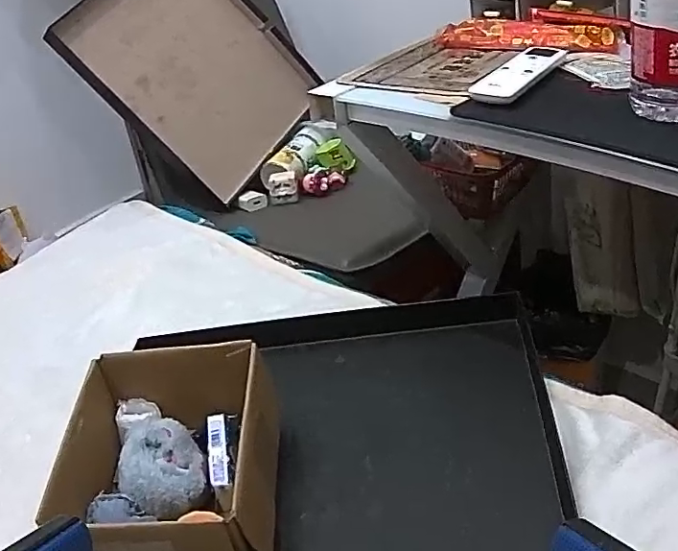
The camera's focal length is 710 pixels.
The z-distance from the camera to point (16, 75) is 175.6 centimeters.
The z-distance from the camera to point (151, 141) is 106.7 centimeters.
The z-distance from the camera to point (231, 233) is 101.5 centimeters.
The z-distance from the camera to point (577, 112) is 60.1 centimeters.
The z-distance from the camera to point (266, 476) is 53.5 centimeters.
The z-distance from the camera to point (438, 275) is 110.5 centimeters.
